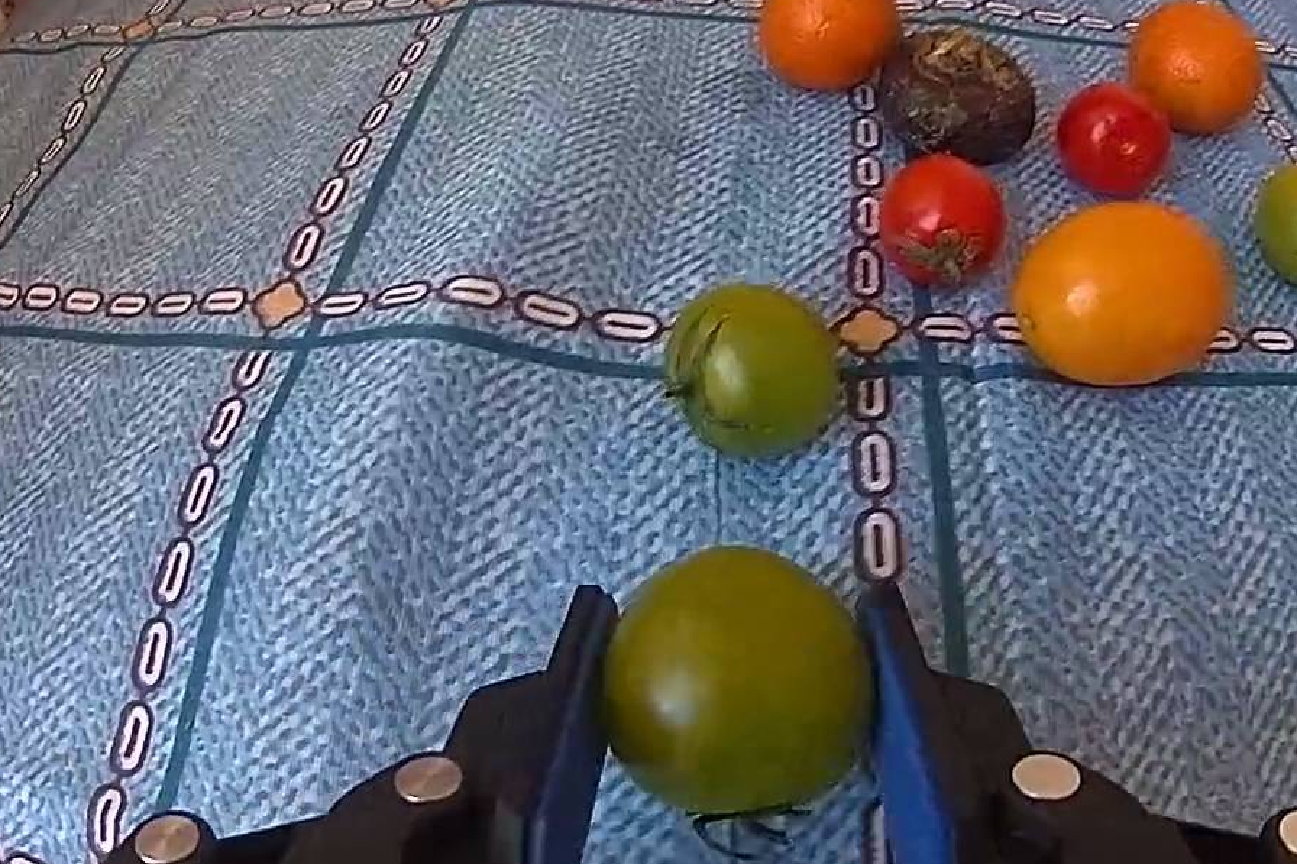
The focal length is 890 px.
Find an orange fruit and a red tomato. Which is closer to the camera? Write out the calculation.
Orange fruit: at (1126, 293), depth ≈ 15.1 cm
Red tomato: at (943, 207), depth ≈ 17.1 cm
Compare the depths: 15.1 < 17.1
Closer to the camera: orange fruit
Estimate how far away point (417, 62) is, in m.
0.23
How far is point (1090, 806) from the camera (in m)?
0.07
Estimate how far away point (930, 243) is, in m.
0.17
